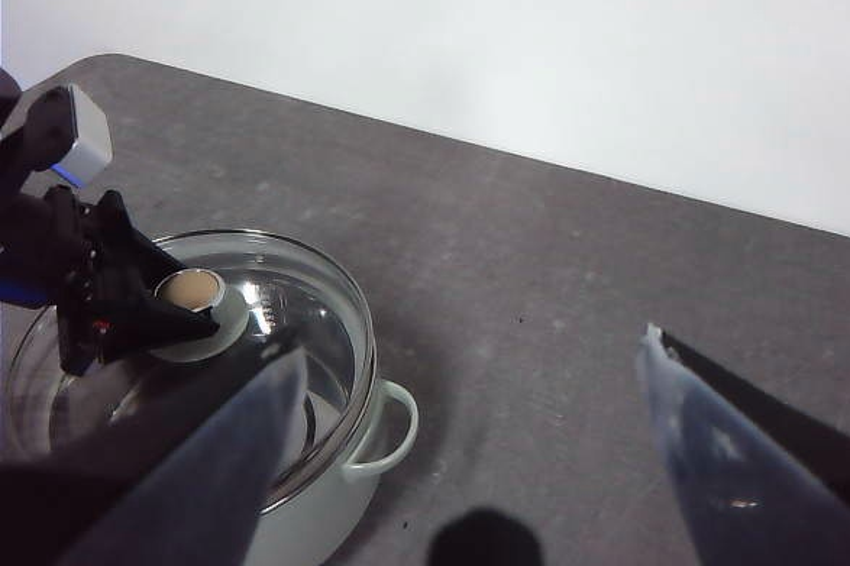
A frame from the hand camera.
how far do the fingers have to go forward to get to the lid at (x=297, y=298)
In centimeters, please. 35.6
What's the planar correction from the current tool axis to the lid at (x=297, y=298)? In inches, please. 5.6 left; 7.2 down
